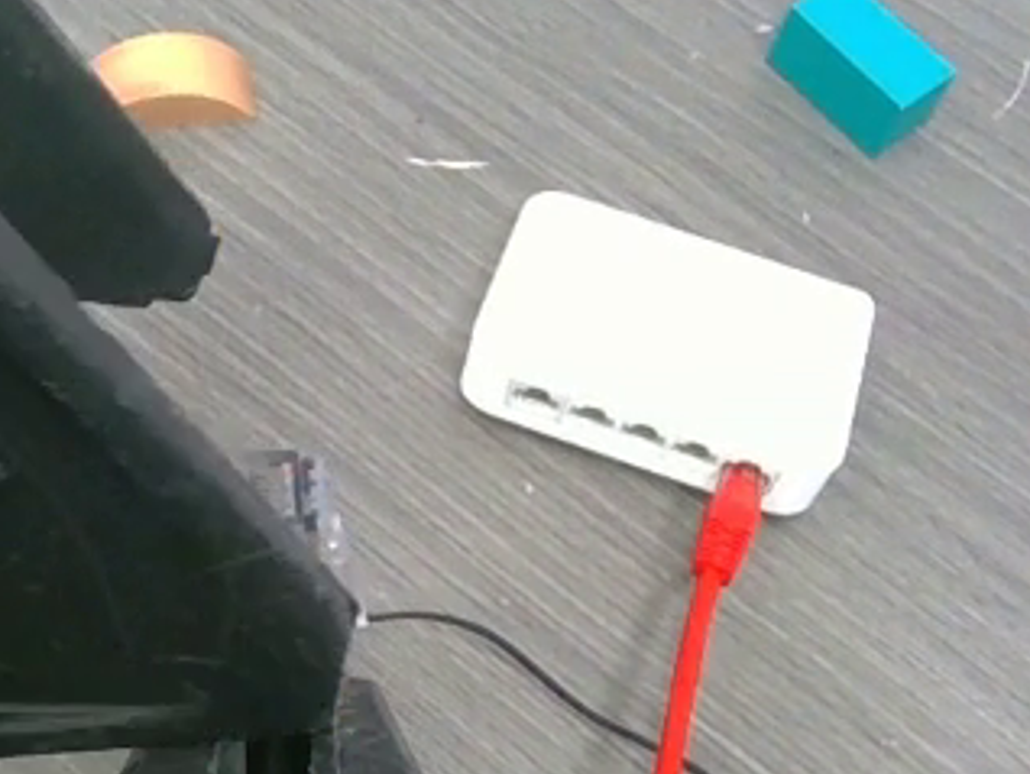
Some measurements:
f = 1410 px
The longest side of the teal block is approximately 53 mm.
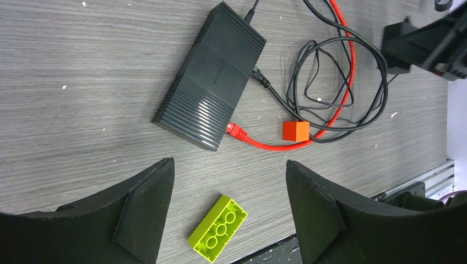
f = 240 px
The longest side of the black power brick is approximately 139 mm.
